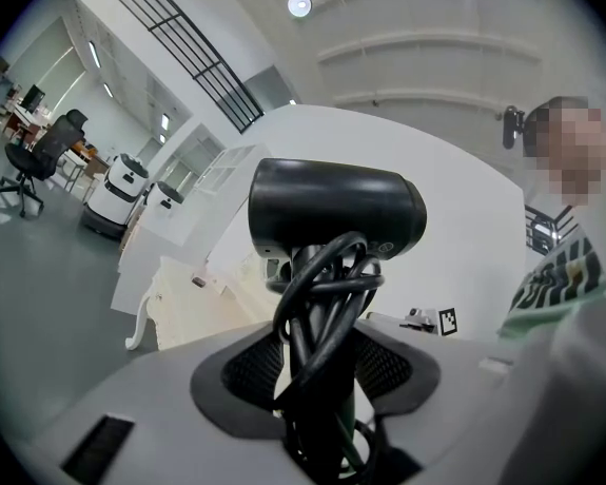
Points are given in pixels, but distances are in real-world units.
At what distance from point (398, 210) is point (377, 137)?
1.344m

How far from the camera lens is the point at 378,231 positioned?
0.348 ft

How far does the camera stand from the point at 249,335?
0.081m

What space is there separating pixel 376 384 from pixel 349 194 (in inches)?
4.78

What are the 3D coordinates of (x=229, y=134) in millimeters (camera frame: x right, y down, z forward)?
(-1537, -2223, 2778)

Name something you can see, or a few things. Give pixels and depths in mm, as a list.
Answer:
- hair dryer (334, 215): 104 mm

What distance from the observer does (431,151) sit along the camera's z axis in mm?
776

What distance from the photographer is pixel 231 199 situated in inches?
51.99

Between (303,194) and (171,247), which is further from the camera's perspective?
(171,247)

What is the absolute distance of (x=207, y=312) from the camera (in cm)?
60.3

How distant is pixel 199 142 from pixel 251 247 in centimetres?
404.4

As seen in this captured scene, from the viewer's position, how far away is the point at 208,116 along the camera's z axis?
91.95 inches

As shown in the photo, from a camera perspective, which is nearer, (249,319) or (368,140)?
(249,319)

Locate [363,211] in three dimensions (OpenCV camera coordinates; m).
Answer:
(0.041, -0.021, 0.103)

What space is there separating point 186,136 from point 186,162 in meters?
3.609

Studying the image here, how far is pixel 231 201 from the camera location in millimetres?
1327

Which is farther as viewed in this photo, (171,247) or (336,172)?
(171,247)

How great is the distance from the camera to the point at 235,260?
3.624ft
